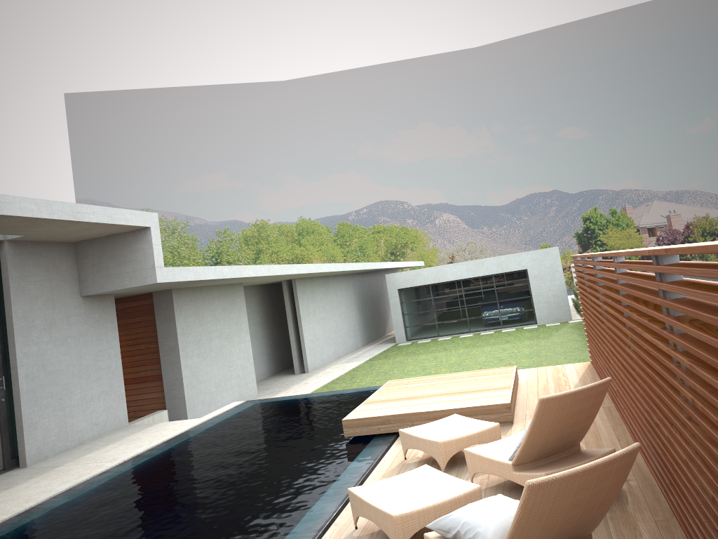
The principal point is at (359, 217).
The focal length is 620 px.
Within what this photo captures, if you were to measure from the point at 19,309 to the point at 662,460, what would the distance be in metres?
8.67

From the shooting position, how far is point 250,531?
497cm

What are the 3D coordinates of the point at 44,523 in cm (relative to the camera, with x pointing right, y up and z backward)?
(-306, -298, -604)

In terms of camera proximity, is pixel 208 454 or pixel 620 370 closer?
pixel 620 370

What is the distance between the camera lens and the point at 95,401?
10.3 metres

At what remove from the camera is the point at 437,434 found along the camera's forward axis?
5.97 meters

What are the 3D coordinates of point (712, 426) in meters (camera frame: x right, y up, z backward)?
(1.50, -0.89, -2.63)

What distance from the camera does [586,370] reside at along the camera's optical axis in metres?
9.40

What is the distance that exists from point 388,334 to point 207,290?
16.4 metres

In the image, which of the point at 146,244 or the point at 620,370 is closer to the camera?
the point at 620,370

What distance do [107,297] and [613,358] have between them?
8580mm

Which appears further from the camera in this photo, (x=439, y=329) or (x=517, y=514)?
(x=439, y=329)

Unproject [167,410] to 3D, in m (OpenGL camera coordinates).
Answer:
(-3.76, -3.77, -12.13)

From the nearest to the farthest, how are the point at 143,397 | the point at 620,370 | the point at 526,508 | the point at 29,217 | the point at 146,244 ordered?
the point at 526,508 < the point at 620,370 < the point at 29,217 < the point at 146,244 < the point at 143,397

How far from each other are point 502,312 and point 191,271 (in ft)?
51.3

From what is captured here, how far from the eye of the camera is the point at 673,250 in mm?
2634

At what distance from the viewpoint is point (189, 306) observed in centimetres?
1359

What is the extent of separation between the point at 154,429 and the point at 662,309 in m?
8.90

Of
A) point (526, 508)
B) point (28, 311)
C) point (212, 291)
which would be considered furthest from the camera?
point (212, 291)

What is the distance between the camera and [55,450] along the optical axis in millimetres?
9319

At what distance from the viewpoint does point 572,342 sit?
17020mm

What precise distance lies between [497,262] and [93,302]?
16559 millimetres

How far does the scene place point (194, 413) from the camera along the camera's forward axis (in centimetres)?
1302
